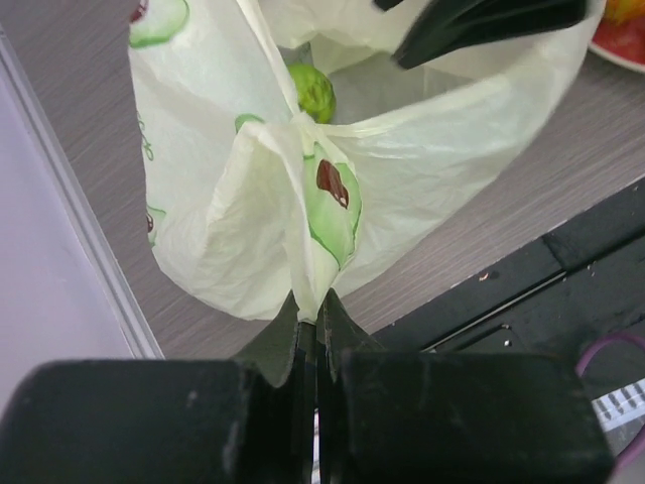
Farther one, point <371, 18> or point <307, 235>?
As for point <371, 18> and point <307, 235>, the farther away is point <371, 18>.
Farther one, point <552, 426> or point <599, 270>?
As for point <552, 426> and point <599, 270>, the farther away is point <599, 270>.
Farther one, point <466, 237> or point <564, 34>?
As for point <466, 237> and point <564, 34>, the farther away is point <466, 237>.
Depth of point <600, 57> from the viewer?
The camera depth at point <600, 57> is 34.8 cm.
